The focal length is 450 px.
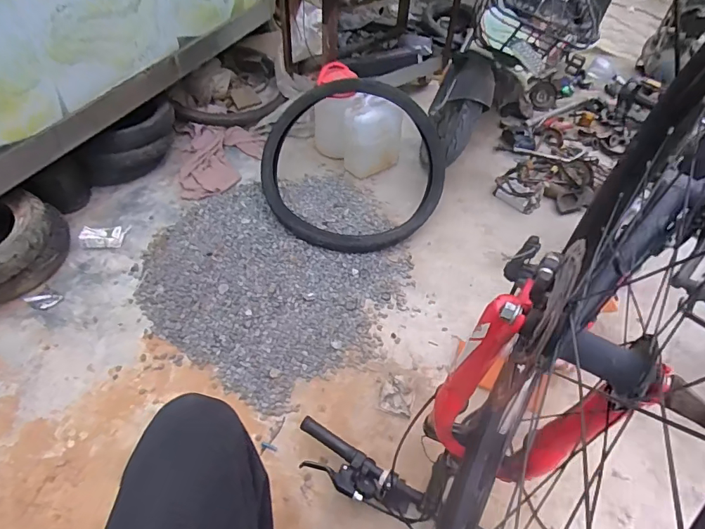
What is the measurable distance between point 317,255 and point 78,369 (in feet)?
2.136

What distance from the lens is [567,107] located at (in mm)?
1897

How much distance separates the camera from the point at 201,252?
1.263m

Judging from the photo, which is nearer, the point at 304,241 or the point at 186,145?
the point at 304,241

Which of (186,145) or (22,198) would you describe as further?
(186,145)

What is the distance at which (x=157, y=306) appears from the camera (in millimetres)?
1161

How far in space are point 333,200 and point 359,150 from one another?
0.187 meters

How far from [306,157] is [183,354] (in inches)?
33.03

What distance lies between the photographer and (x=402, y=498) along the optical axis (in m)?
0.853

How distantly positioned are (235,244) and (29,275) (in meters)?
0.506

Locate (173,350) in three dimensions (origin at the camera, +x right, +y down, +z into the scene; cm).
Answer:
(-43.6, 20.9, 108.3)

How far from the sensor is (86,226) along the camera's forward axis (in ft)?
4.118

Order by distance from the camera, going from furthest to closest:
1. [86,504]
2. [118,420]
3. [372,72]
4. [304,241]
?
[372,72] > [304,241] > [118,420] > [86,504]

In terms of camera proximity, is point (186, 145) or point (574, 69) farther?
point (574, 69)

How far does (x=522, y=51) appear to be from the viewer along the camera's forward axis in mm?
1128

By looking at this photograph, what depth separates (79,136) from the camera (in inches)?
48.07

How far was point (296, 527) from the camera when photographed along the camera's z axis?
0.839 metres

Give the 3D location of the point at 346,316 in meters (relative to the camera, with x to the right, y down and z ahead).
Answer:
(-0.015, 0.138, 1.170)

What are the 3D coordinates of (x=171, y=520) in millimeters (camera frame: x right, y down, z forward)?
(-174, 247, 429)

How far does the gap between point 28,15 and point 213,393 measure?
94.6 cm

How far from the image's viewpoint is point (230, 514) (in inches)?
18.12

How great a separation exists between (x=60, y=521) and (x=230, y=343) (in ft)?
1.508

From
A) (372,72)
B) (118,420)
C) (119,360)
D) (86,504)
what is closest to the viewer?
(86,504)
